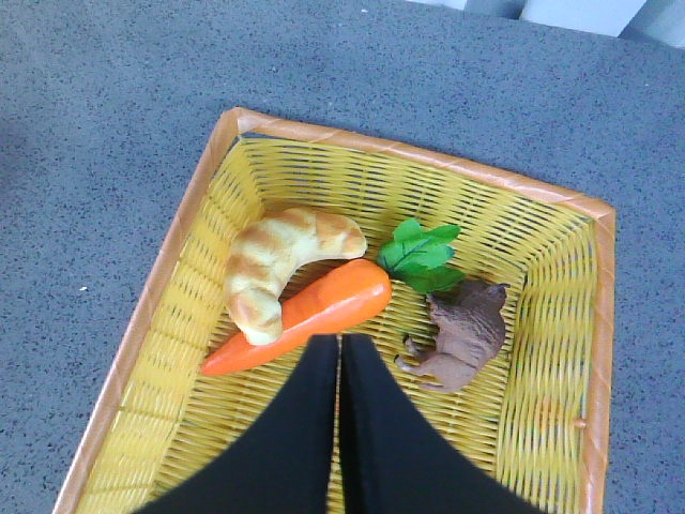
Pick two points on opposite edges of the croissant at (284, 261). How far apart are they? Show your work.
Real size ≈ 9.8 cm
Opposite edges: (229, 316), (332, 214)
Apparent size = sqrt((332 - 229)^2 + (316 - 214)^2) = 145 px
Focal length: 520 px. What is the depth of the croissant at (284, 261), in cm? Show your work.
Depth = focal length * real size / apparent size = 520 * 9.8 / 145 = 35.1 cm
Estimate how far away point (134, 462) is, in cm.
31.7
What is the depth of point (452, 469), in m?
0.065
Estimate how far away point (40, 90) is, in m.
0.429
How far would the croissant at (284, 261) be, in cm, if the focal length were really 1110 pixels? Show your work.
Depth = focal length * real size / apparent size = 1110 * 9.8 / 145 = 75.0 cm
